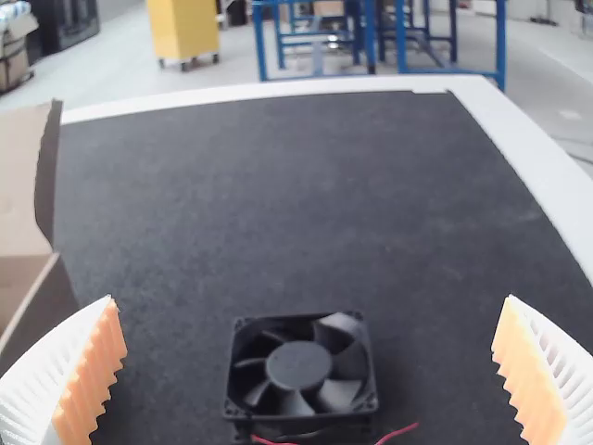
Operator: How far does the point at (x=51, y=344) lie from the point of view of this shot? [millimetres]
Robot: about 102 millimetres
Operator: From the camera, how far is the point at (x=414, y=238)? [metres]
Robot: about 0.484 metres
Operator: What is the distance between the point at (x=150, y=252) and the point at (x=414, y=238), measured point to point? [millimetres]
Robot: about 263 millimetres
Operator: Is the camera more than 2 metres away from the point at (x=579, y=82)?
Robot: yes
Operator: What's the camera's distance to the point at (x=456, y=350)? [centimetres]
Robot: about 34.9 centimetres
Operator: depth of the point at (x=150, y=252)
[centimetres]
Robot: about 50.1 centimetres
